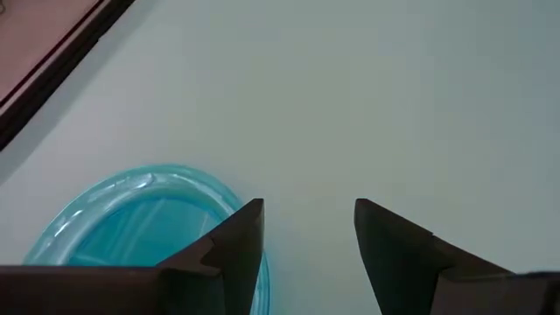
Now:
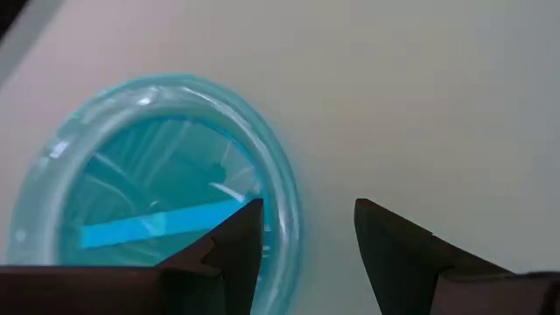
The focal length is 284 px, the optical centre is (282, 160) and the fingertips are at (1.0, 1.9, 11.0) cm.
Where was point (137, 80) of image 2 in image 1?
[134, 168]
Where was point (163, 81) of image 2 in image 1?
[156, 168]
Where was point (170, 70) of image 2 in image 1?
[161, 159]
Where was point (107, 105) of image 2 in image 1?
[107, 190]
